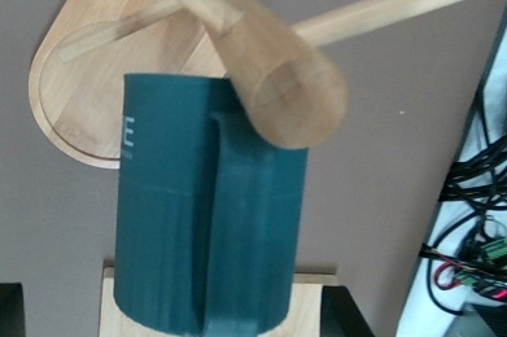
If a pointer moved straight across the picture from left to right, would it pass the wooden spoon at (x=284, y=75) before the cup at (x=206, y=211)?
No.
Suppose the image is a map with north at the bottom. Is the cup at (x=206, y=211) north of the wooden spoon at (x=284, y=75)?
Yes.
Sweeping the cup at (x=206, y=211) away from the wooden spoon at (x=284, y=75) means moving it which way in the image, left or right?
Left.
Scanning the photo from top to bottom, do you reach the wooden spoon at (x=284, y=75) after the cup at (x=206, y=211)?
No.
